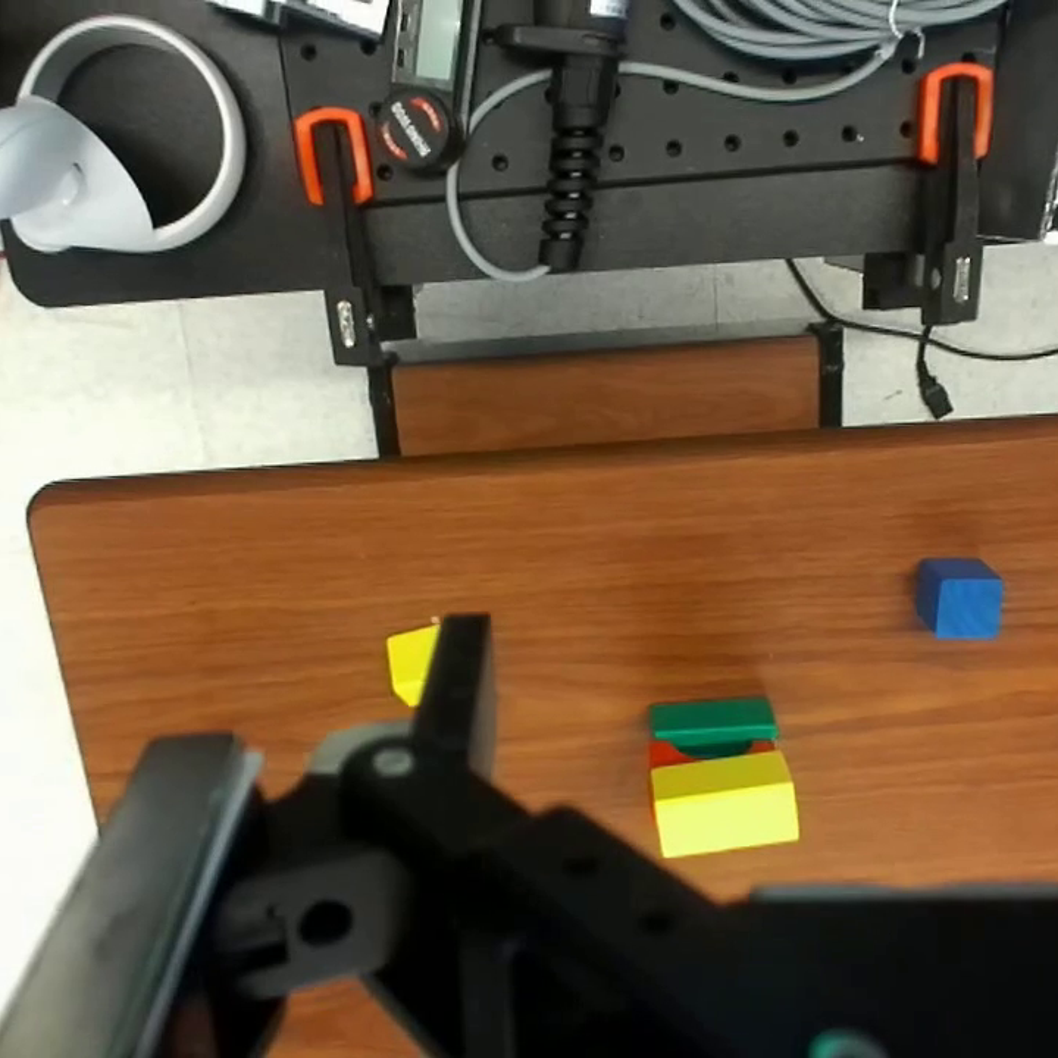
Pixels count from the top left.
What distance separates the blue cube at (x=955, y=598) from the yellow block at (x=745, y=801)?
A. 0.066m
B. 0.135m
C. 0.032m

B

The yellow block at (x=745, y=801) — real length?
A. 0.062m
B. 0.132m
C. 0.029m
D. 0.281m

A

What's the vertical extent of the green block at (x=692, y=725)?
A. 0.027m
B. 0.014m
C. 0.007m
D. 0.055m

A

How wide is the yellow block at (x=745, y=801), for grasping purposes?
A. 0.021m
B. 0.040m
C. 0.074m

B

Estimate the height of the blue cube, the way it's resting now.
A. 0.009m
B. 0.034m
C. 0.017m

B

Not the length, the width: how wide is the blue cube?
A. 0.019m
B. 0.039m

B

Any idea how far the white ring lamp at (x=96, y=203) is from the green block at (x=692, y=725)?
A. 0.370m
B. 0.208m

A

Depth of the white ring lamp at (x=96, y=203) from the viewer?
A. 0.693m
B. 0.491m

B

